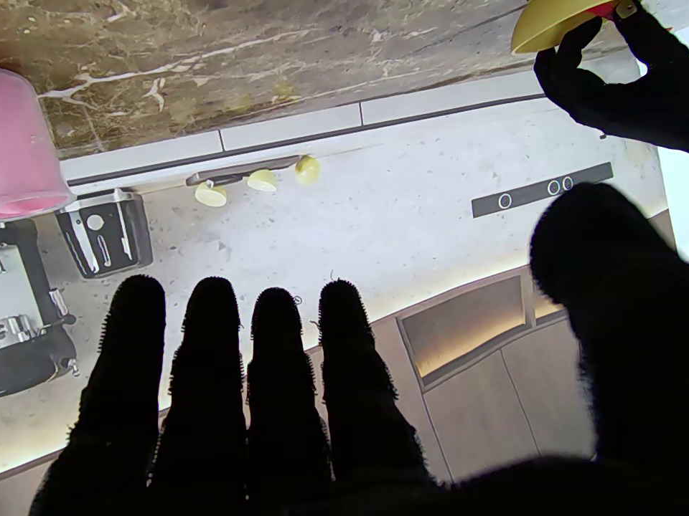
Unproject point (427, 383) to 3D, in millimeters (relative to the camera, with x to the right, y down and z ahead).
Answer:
(147, 229, 740)

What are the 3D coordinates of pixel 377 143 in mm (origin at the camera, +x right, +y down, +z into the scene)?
(53, -192, 667)

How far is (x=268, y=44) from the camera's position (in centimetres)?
29.2

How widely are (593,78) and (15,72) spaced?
1.510 ft

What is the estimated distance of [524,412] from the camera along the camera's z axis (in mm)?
848

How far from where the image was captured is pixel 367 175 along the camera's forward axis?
66.5 cm

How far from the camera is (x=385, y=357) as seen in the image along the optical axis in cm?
69.7

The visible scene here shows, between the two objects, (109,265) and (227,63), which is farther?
(109,265)

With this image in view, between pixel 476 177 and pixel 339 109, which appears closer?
pixel 339 109

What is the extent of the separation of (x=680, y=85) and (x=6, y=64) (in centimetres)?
49.0

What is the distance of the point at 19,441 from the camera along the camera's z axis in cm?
48.2

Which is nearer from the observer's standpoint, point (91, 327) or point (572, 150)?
point (91, 327)

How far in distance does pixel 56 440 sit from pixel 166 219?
0.35 meters

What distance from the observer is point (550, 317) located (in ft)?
2.84

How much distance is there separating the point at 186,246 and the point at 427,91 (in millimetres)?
467

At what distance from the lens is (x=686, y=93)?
0.35 meters

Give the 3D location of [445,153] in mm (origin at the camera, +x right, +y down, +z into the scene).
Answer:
(175, -187, 724)

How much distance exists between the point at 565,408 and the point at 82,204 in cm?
99.7

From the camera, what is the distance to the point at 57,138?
34.2 centimetres

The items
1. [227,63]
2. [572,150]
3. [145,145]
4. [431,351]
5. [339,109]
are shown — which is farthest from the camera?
[572,150]

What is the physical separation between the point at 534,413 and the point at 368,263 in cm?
50.0

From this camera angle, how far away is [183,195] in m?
0.55

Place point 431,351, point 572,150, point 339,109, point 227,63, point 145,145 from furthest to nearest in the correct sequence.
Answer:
point 572,150 → point 431,351 → point 339,109 → point 145,145 → point 227,63
